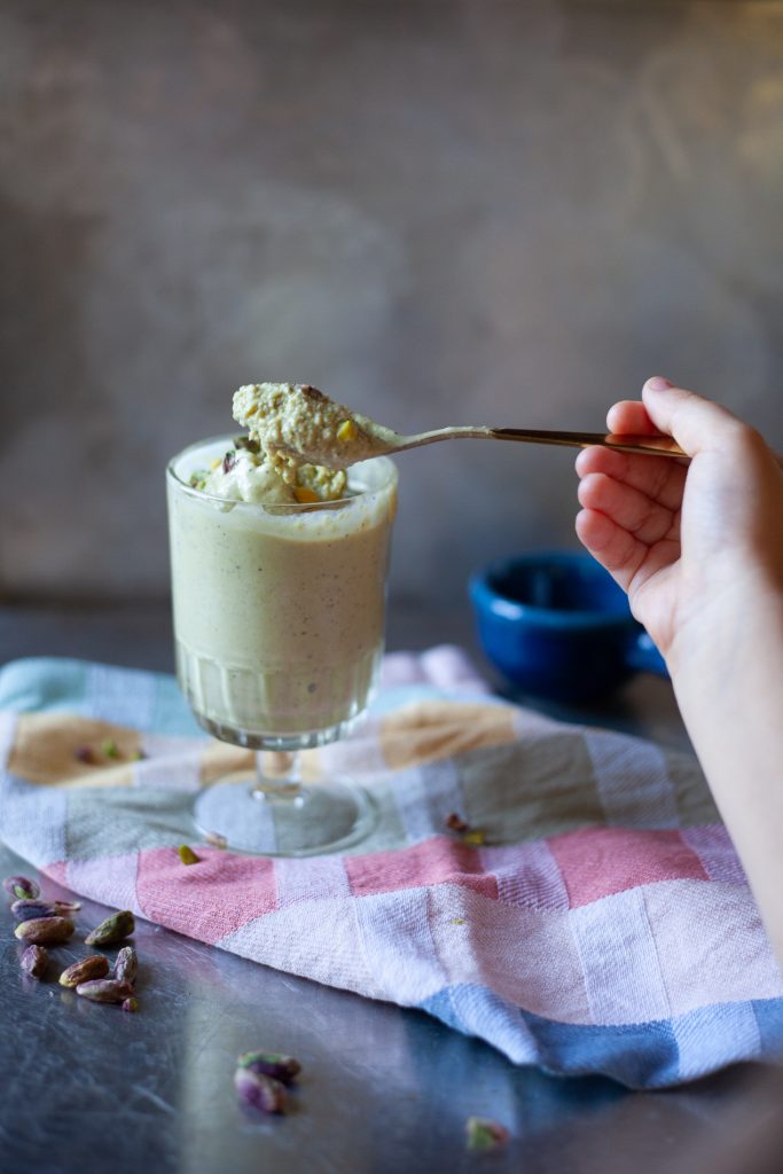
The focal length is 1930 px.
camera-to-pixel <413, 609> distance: 90.0 cm
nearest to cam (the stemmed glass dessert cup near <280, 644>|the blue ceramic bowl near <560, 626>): the stemmed glass dessert cup
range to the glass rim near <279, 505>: 62.7 cm
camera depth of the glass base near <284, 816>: 70.1 cm
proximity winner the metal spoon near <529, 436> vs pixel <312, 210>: the metal spoon near <529, 436>
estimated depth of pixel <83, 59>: 79.4 cm
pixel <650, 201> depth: 81.8 cm
